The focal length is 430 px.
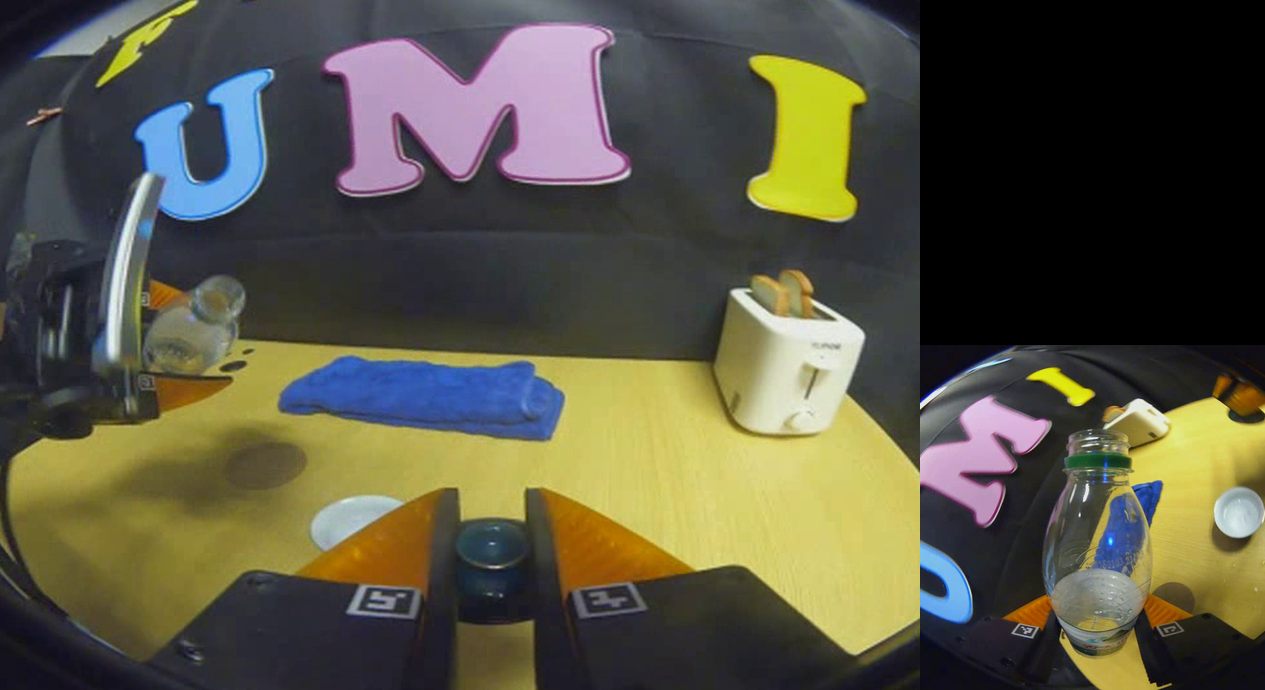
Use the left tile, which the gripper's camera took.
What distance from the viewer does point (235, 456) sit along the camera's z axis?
444 mm

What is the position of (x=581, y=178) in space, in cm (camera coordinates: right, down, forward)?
(14.8, -23.4, 46.4)

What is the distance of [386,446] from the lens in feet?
1.522

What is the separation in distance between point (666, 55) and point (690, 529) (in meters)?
0.597

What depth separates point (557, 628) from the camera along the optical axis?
0.206 feet

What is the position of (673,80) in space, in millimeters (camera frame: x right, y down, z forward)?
(255, -372, 363)

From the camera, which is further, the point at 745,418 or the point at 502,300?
the point at 502,300

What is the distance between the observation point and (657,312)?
55.5 cm

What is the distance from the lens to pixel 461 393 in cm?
52.5

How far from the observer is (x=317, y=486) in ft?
1.302

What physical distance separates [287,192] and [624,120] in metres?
0.481

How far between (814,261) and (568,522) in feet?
1.971

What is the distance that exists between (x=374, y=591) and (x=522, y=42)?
23.17 inches

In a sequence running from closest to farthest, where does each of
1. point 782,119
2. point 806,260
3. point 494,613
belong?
point 494,613, point 782,119, point 806,260

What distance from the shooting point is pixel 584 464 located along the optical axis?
0.408 metres

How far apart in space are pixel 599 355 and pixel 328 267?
1.470 feet

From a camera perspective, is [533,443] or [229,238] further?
[229,238]

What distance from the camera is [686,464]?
37.8 centimetres

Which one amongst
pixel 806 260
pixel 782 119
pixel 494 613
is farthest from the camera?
pixel 806 260

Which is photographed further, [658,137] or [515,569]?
[658,137]

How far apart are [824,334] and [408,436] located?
1.590 feet

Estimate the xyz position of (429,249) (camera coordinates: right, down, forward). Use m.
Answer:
(-0.043, -0.153, 0.568)

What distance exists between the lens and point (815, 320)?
0.332 metres
